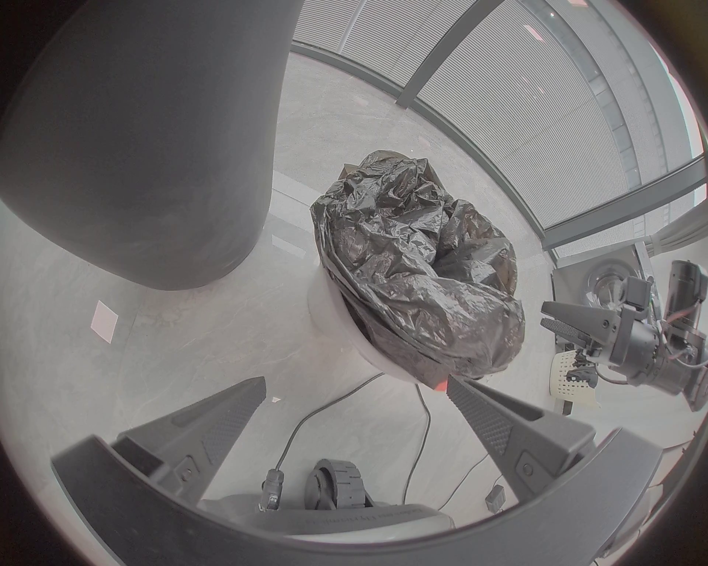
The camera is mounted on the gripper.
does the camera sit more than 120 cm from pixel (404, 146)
nope

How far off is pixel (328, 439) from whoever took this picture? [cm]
31.1 cm or so.

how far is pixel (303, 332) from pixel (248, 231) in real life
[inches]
I'd say 7.8 in.

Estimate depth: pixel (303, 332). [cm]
Around 34.4 cm.

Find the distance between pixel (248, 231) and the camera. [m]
Pixel (248, 231) sits about 0.253 m away.

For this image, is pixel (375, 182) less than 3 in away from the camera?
nope

